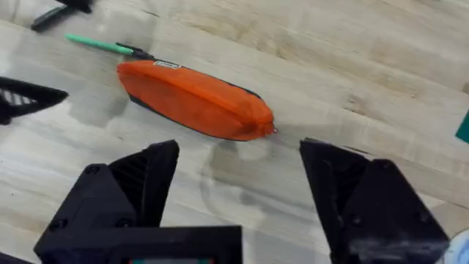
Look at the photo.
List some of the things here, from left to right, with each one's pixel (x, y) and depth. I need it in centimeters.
- dark green object: [54, 16], 43.7 cm
- green pen: [118, 48], 43.3 cm
- orange pencil case: [210, 105], 35.2 cm

